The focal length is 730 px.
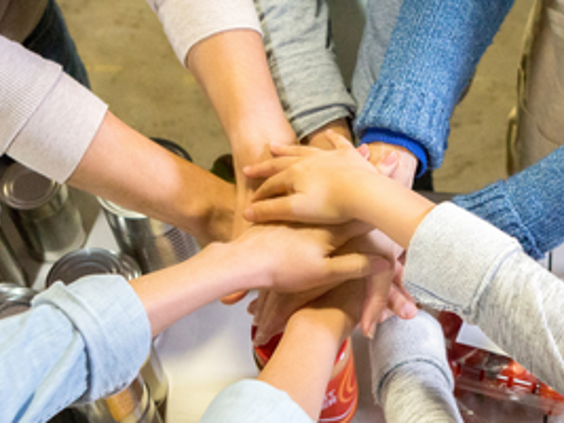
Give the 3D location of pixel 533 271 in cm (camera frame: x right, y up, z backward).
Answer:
(23, -6, -65)

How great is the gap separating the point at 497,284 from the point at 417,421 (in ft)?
0.48

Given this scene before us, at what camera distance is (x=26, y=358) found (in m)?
0.69

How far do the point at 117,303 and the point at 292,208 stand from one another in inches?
10.5

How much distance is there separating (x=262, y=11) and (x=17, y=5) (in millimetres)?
379

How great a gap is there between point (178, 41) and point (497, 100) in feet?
4.66

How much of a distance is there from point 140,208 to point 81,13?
183 cm

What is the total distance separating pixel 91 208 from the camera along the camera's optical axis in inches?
47.1

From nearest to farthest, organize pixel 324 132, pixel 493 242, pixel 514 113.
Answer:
pixel 493 242 → pixel 324 132 → pixel 514 113

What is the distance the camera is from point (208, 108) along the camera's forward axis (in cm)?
235

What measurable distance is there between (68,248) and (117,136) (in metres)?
0.21

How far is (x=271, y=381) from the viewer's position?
2.48ft

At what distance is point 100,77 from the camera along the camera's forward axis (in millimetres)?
2464

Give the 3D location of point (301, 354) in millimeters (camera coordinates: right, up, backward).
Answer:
(21, -147, -761)

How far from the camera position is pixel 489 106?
222 centimetres

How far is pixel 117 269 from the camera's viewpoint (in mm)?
938

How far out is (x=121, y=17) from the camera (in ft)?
8.57

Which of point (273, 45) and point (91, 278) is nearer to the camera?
point (91, 278)

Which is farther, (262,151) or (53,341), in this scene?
(262,151)

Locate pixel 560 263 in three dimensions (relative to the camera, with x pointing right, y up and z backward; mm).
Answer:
(384, -72, -964)

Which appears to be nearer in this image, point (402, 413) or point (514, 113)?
point (402, 413)

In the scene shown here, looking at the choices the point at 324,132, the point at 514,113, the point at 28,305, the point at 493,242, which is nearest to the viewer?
the point at 493,242

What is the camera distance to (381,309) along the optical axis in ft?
2.75
